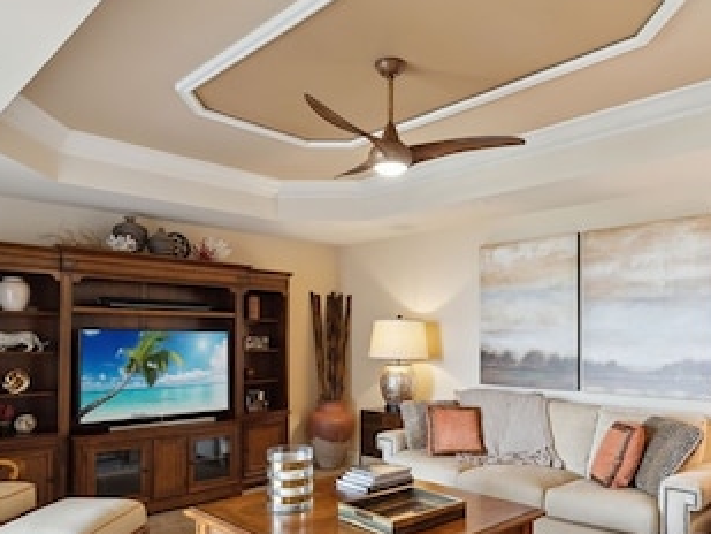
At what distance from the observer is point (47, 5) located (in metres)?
2.04

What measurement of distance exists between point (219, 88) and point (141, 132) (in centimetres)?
92

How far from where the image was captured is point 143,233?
466 cm

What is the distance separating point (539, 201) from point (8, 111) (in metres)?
3.30

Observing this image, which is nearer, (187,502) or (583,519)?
(583,519)

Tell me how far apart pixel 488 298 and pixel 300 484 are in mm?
2658

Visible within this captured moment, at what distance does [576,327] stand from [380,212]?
174 cm

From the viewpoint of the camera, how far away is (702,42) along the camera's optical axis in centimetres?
264

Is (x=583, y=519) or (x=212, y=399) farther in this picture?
(x=212, y=399)

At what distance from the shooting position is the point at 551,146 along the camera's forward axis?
376 cm

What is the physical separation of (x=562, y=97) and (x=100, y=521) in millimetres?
3161

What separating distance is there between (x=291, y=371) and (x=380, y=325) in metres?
1.23

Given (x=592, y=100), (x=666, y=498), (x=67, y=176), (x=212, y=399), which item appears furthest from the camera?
(x=212, y=399)

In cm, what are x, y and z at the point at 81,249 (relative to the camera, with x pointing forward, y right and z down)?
(427, -188, -8)

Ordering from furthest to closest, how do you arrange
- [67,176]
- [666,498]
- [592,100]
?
1. [67,176]
2. [592,100]
3. [666,498]

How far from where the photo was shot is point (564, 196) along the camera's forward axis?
3.99 m

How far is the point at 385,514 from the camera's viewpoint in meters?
2.27

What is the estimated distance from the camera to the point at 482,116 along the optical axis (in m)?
3.53

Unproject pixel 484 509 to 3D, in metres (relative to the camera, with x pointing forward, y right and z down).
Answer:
(2.49, 0.58, 1.09)

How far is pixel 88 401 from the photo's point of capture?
4324 millimetres

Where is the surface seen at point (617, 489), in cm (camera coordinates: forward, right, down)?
(307, 146, 124)

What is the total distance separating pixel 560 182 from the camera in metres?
3.72

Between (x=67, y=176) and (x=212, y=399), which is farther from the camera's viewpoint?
(x=212, y=399)
